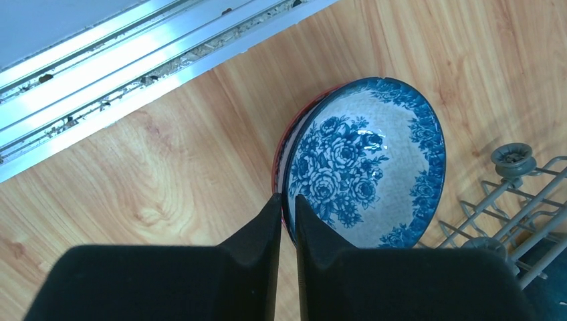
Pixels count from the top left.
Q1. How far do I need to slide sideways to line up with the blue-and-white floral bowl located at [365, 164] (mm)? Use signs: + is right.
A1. +53

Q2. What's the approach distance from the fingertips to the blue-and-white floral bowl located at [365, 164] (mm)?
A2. 46

